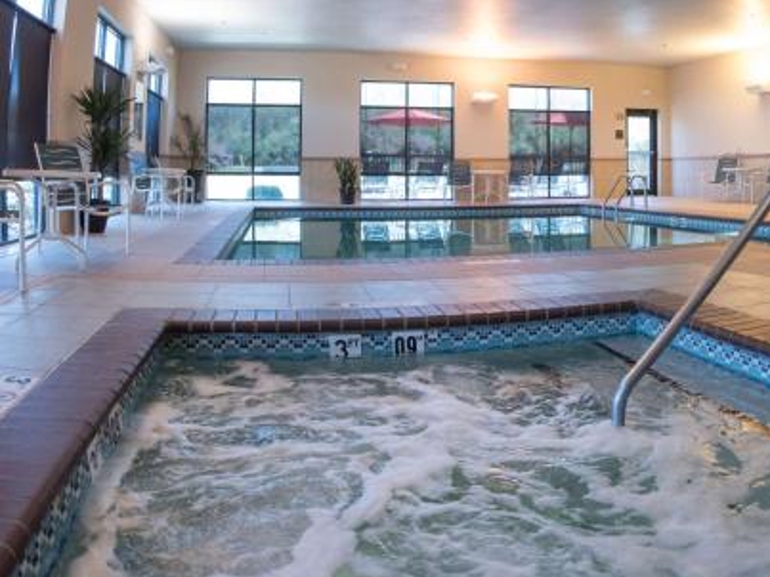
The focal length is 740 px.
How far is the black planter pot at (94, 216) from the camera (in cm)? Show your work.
Endpoints: (94, 199), (94, 234)
True span: about 32.6 cm
Span in pixels = 234 - 199 = 35 px
Depth = focal length * true span / span in pixels = 740 * 32.6 / 35 = 689.3 cm
